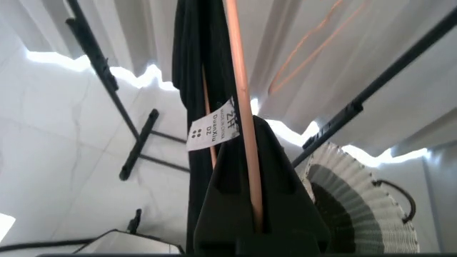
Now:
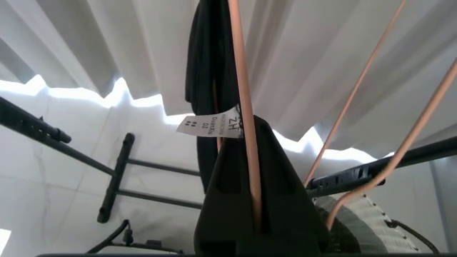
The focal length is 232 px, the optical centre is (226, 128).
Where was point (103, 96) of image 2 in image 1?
[137, 76]
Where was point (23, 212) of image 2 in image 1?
[57, 162]
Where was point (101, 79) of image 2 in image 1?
[138, 61]
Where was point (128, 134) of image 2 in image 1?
[153, 109]
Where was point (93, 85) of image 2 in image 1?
[131, 65]
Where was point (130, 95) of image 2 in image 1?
[160, 78]
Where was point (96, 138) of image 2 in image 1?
[126, 110]
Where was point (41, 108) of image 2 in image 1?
[84, 81]
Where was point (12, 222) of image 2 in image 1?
[47, 172]
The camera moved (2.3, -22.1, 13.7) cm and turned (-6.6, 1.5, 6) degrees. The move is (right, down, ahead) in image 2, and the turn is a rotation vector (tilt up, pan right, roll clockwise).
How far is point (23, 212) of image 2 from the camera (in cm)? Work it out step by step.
In image 1: (57, 162)
Lens distortion: small
Corrected for the turn = (57, 162) rotated by (6.6, -1.5, -6) degrees = (53, 153)
Parallax in y = 153 − 212 = -59 px
Pixels from centre = 153 − 128 = 25 px
Depth = (focal length × move down − pixels from centre × move ahead) ÷ parallax = (232 × (-22.1) − 25 × 13.7) ÷ (-59) = (-5127.2 − 342.5) ÷ (-59) = -5469.7 ÷ (-59) = 92.7 cm
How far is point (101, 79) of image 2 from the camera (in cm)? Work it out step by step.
In image 1: (138, 61)
Lens distortion: small
Corrected for the turn = (138, 61) rotated by (6.6, -1.5, -6) degrees = (119, 41)
Parallax in y = 41 − 79 = -38 px
Pixels from centre = 41 − 128 = -87 px
Depth = (focal length × move down − pixels from centre × move ahead) ÷ parallax = (232 × (-22.1) − (-87) × 13.7) ÷ (-38) = (-5127.2 − (-1191.9)) ÷ (-38) = -3935.3 ÷ (-38) = 103.6 cm
